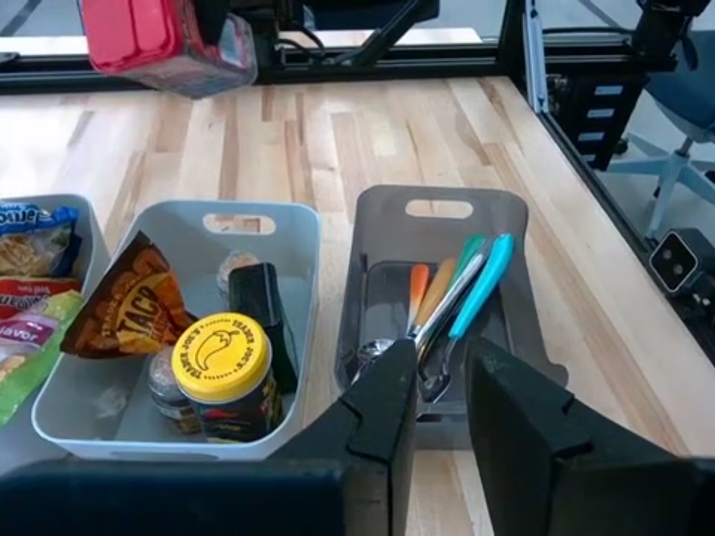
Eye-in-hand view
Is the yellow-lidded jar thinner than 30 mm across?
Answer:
No
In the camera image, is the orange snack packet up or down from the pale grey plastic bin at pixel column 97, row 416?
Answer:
Up
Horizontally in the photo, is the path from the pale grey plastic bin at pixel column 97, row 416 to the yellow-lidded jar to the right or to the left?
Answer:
Right
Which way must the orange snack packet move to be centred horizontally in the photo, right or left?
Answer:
Right
